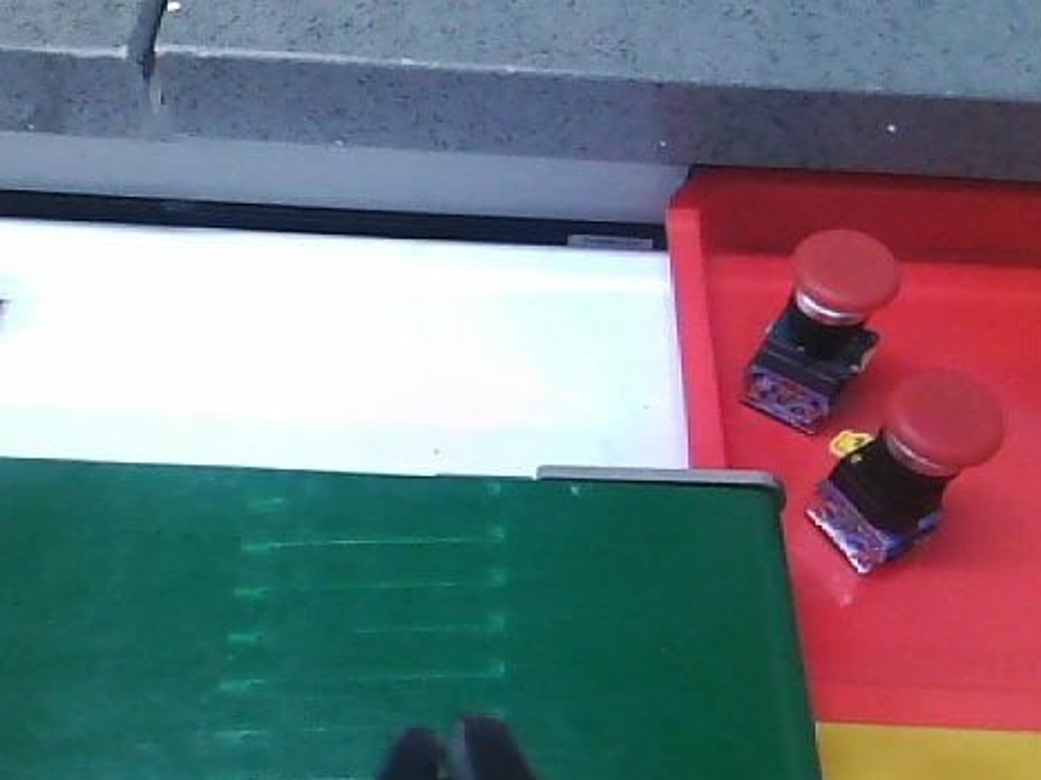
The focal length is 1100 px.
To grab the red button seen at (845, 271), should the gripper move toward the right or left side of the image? right
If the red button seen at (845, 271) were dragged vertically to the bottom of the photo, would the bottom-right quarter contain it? yes
